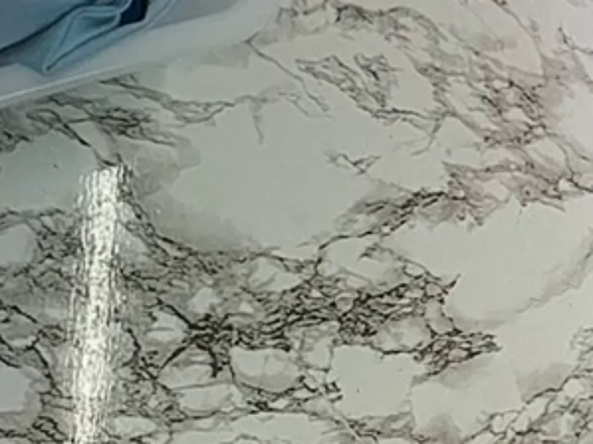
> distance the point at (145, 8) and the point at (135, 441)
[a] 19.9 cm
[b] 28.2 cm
[a] 19.9 cm
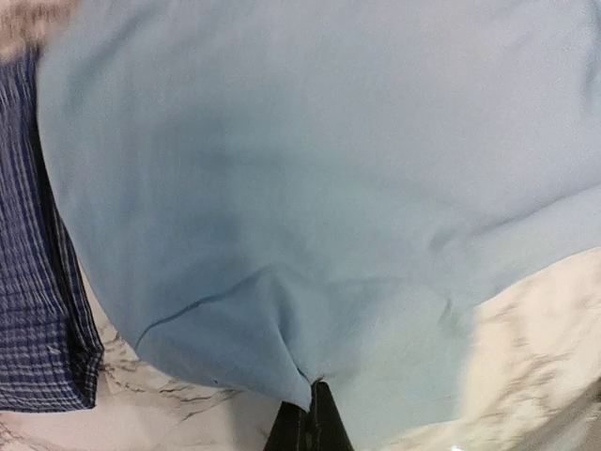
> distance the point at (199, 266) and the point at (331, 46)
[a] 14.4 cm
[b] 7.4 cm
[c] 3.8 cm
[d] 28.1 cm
[a] 14.4 cm
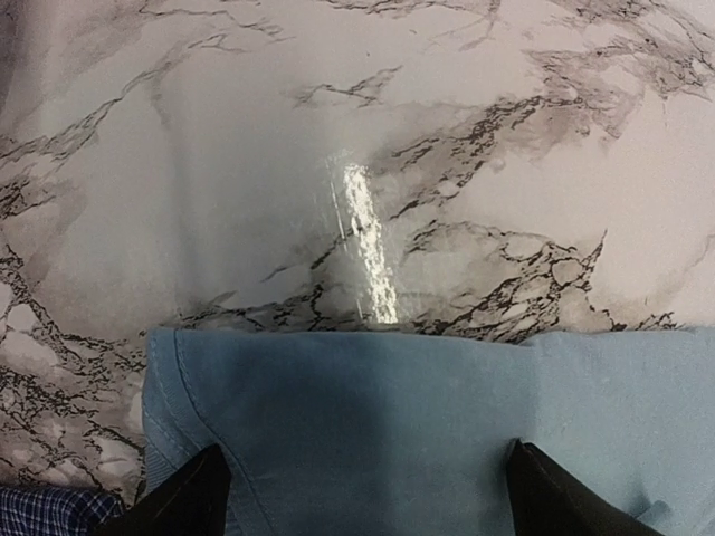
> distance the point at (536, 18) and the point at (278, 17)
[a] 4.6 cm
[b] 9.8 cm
[b] 9.8 cm
